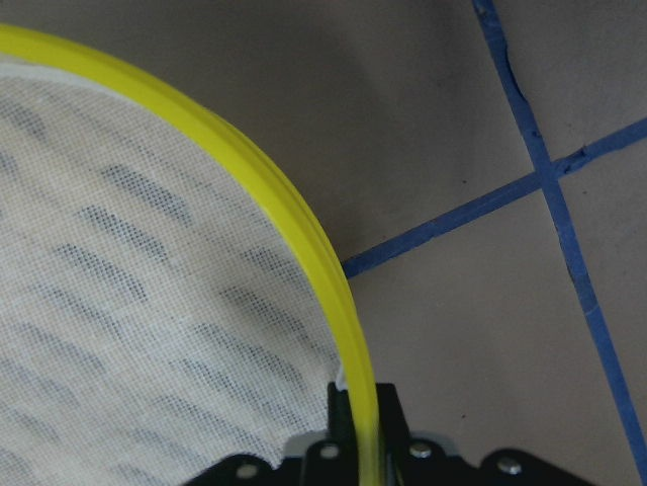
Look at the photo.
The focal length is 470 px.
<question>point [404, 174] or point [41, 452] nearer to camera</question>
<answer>point [41, 452]</answer>
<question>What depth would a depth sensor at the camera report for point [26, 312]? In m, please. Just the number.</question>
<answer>0.147</answer>
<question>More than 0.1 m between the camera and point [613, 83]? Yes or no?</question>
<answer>yes</answer>
